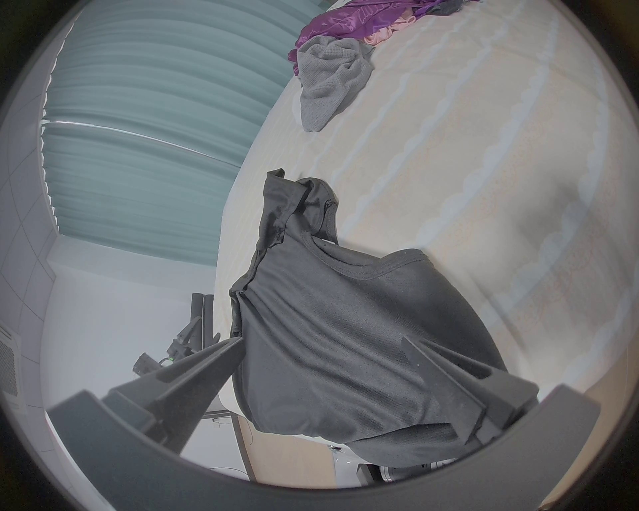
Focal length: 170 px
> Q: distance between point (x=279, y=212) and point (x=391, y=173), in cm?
It comes to 18.5 cm.
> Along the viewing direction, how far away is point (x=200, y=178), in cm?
Looks like 134.3 cm.
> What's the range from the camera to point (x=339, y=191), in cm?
That's 22.0 cm.
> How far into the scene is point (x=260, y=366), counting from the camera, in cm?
The depth is 29.9 cm.
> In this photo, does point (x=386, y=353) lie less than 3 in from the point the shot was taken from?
no
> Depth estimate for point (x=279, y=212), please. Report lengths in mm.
Approximately 281 mm.
